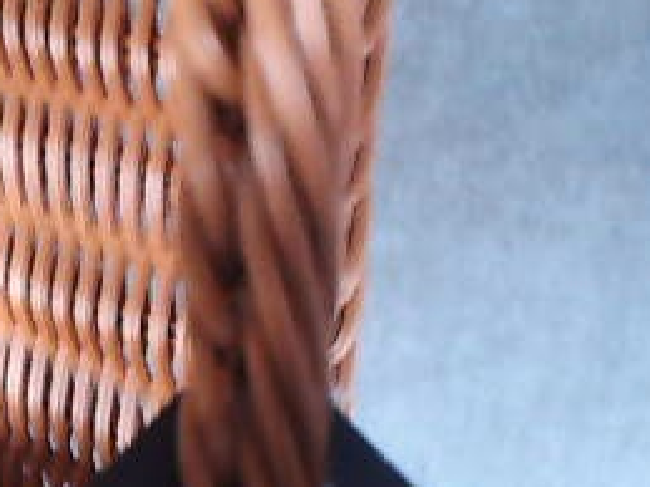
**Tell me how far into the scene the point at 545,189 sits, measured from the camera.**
About 30.2 centimeters.

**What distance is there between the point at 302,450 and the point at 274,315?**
About 1.3 centimeters.

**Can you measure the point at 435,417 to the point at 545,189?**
About 7.1 centimeters.

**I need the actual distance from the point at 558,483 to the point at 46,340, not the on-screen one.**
About 17.2 centimeters.

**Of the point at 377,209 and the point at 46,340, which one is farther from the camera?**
The point at 377,209.

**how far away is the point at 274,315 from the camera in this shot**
About 9.9 centimeters.

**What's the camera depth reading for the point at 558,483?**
About 31.8 centimeters.

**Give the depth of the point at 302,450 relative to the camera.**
About 10.3 centimeters.

